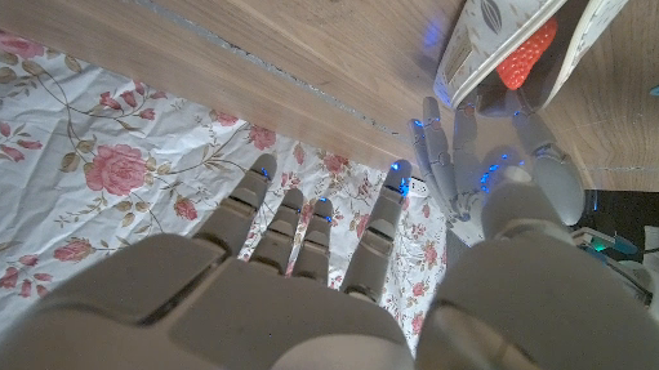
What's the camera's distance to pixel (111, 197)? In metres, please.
roughly 0.486 m
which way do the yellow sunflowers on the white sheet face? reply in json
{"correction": "the flowers on the white sheet are pink roses, not yellow sunflowers"}
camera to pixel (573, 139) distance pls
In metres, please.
roughly 0.407 m
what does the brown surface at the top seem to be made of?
wood or wood-look laminate
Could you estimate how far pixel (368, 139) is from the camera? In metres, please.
roughly 0.605 m
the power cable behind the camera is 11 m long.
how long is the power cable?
the power cable is 11 m long.
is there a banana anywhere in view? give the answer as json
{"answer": "no"}
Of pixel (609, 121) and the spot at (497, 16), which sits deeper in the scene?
pixel (609, 121)
